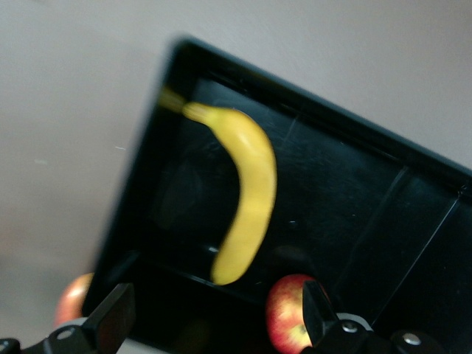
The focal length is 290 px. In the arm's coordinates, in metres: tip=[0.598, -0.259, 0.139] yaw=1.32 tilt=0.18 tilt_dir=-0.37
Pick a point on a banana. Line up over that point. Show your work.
Banana: pixel (248, 199)
Spot straight below the gripper: (231, 199)
Error right in the image: about 0.018 m
Error up in the image: about 0.012 m
Image right, in the arm's axes = (cos(yaw), sin(yaw)) = (cos(1.32), sin(1.32)) = (0.248, 0.969)
Image up, in the arm's axes = (-sin(yaw), cos(yaw)) = (-0.969, 0.248)
Move = error right * image right + error up * image up = 0.018 * (0.248, 0.969) + 0.012 * (-0.969, 0.248) = (-0.007, 0.020) m
Target = tip + move = (0.598, -0.259) + (-0.007, 0.020) = (0.591, -0.239) m
Distance to move = sqrt((-0.007)^2 + 0.020^2) = 0.021 m
Lined up to begin with (within 0.02 m)? 0.021 >= 0.02, so no
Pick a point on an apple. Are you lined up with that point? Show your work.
Apple: pixel (285, 313)
Spot straight below the gripper: (231, 199)
Error right in the image: about 0.053 m
Error up in the image: about -0.100 m
Image right, in the arm's axes = (cos(yaw), sin(yaw)) = (cos(1.32), sin(1.32)) = (0.248, 0.969)
Image up, in the arm's axes = (-sin(yaw), cos(yaw)) = (-0.969, 0.248)
Move = error right * image right + error up * image up = 0.053 * (0.248, 0.969) + (-0.100) * (-0.969, 0.248) = (0.110, 0.027) m
Target = tip + move = (0.598, -0.259) + (0.110, 0.027) = (0.708, -0.232) m
Distance to move = sqrt(0.110^2 + 0.027^2) = 0.113 m
Lined up (within 0.02 m)? 0.113 >= 0.02, so no
